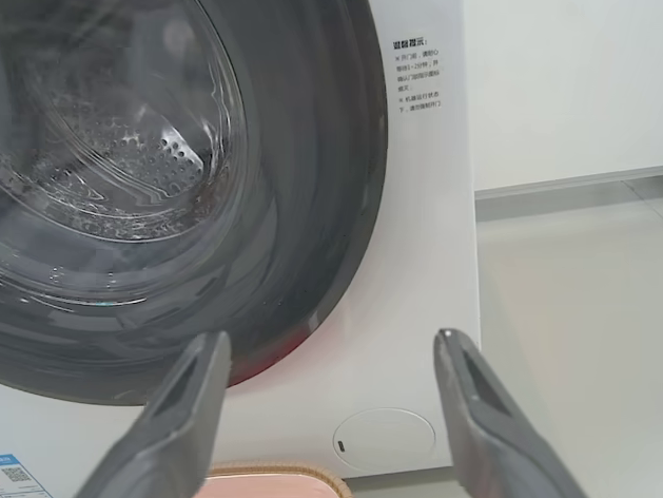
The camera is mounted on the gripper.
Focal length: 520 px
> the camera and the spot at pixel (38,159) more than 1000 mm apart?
no
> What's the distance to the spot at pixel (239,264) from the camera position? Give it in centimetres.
roughly 43.6 cm
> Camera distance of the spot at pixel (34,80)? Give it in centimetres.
roughly 43.8 cm
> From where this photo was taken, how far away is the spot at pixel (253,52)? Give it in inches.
roughly 14.6 in
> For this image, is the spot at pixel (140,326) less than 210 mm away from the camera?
no
